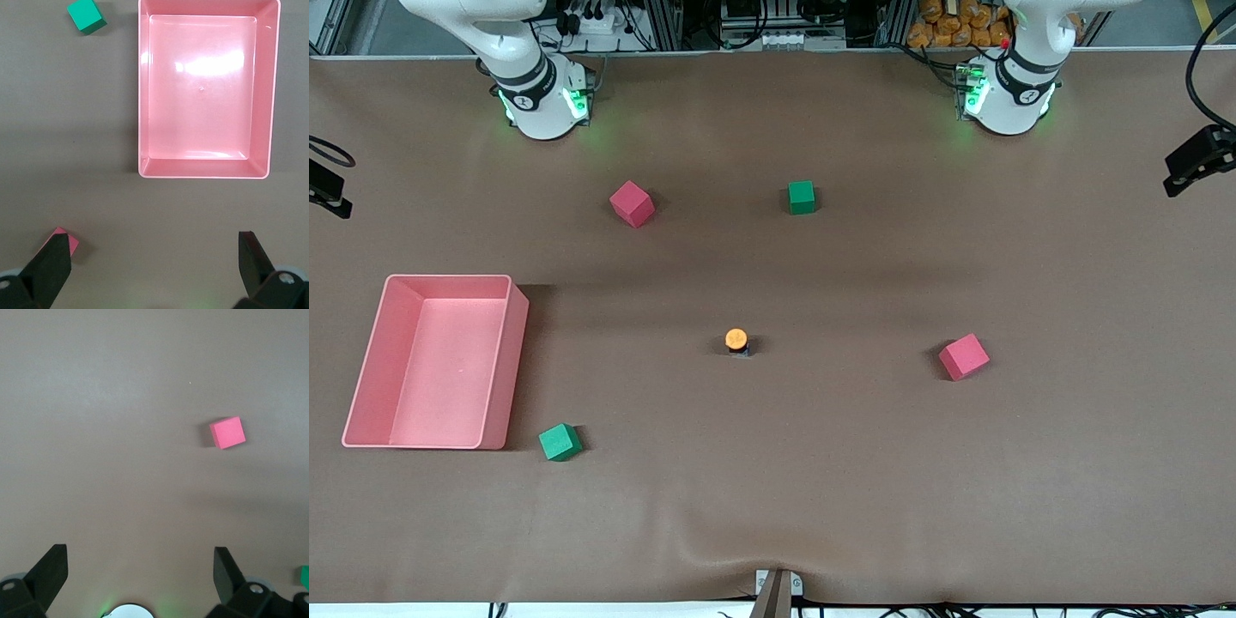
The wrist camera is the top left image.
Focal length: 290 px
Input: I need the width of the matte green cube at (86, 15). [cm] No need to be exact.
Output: 5
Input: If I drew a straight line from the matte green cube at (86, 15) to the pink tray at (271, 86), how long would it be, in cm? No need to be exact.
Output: 36
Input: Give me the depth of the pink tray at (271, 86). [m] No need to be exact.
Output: 0.52
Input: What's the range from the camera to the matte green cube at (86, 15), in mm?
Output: 527
